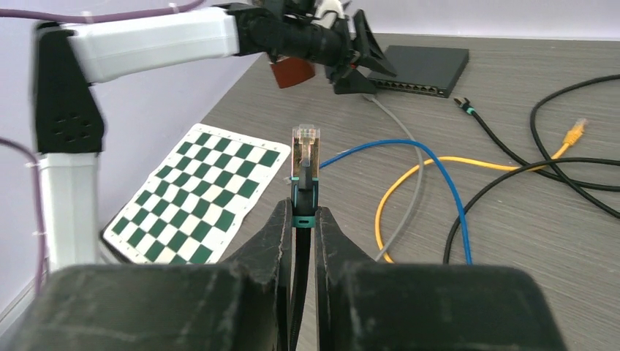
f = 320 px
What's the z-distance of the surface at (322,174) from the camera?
The surface at (322,174) sits about 55.2 cm away.
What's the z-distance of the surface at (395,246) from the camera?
The surface at (395,246) sits about 43.2 cm away.
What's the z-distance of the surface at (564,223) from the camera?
The surface at (564,223) sits about 36.9 cm away.
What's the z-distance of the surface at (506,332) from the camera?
The surface at (506,332) sits about 3.0 cm away.
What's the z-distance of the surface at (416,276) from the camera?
The surface at (416,276) sits about 3.4 cm away.
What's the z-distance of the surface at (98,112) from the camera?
The surface at (98,112) sits about 34.1 cm away.
